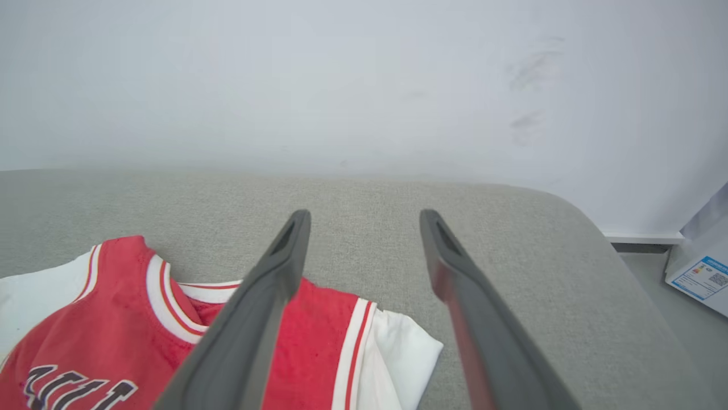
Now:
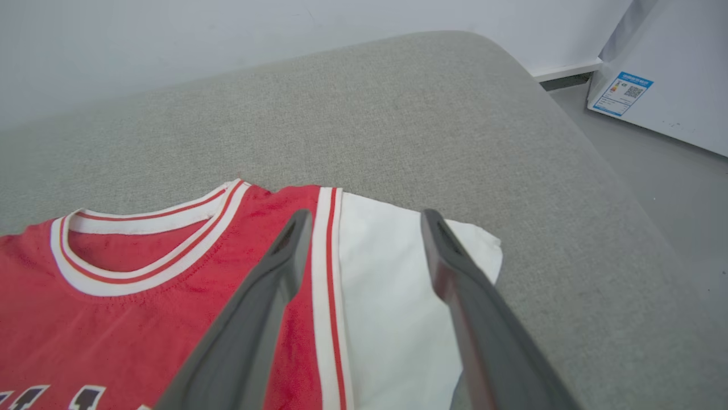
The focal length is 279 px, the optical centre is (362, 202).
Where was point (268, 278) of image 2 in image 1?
on the gripper
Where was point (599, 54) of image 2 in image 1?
[681, 230]
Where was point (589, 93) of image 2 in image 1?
[667, 266]
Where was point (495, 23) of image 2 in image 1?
[578, 184]
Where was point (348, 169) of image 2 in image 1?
[440, 311]
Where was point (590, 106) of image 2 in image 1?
[668, 280]
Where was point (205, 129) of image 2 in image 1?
[319, 231]
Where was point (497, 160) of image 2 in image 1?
[587, 346]
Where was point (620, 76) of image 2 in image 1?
[704, 260]
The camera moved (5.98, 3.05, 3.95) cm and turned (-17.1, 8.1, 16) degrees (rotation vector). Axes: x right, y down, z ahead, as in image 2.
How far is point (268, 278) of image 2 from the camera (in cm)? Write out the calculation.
Same point in image 1: it moves with the camera, so can't triangulate
Estimated depth ≈ 7.8 cm
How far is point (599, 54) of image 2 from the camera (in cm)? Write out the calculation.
Same point in image 1: (681, 230)
Lens distortion: too large to triangulate
Estimated depth ≈ 69.7 cm
